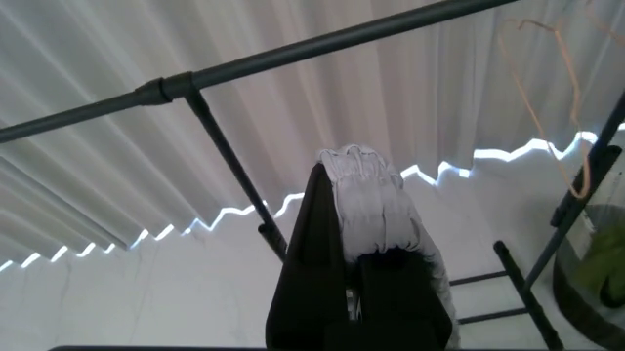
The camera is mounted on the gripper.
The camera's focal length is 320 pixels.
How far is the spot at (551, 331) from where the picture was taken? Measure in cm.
About 105.5 cm from the camera.
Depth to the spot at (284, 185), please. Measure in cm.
162.9 cm.
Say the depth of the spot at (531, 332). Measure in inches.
About 42.9 in.
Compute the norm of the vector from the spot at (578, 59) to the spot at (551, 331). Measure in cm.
About 99.1 cm.
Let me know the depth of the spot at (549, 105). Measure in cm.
Depth: 135.8 cm.
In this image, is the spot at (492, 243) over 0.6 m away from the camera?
Yes
